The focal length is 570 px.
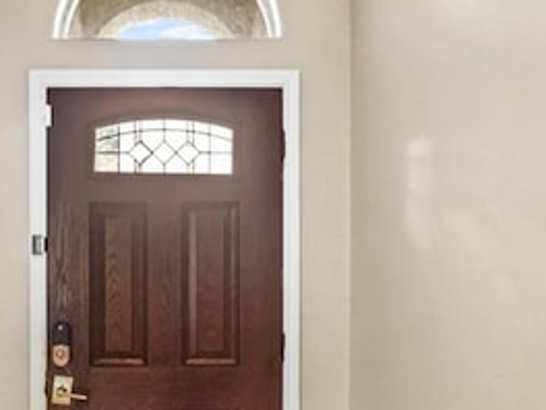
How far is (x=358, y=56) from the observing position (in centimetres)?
223

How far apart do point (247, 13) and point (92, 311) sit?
1.34m

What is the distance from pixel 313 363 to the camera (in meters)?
2.22

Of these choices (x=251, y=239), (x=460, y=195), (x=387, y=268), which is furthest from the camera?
(x=251, y=239)

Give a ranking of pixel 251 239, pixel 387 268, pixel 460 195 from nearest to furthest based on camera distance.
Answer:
1. pixel 460 195
2. pixel 387 268
3. pixel 251 239

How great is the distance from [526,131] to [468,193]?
0.23 meters

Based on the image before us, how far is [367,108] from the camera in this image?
2.13m

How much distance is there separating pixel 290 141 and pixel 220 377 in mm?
947

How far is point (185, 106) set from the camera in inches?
87.1

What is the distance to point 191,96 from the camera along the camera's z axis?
222cm

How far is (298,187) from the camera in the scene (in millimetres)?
2250

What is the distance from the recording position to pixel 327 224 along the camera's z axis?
2.27 metres

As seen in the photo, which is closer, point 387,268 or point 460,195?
point 460,195

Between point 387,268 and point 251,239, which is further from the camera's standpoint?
point 251,239

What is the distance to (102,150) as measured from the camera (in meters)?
2.15

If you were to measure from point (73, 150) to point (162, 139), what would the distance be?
0.34 m

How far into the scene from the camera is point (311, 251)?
225 cm

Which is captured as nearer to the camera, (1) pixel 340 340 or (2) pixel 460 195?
(2) pixel 460 195

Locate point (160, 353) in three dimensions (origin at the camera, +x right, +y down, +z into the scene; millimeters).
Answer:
(-441, 572, 2121)

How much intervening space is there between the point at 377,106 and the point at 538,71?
2.75 feet

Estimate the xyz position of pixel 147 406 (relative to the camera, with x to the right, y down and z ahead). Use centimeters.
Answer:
(-49, 78, 210)

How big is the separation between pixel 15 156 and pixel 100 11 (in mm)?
681

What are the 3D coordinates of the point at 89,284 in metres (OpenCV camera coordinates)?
(-0.71, 0.30, 2.09)
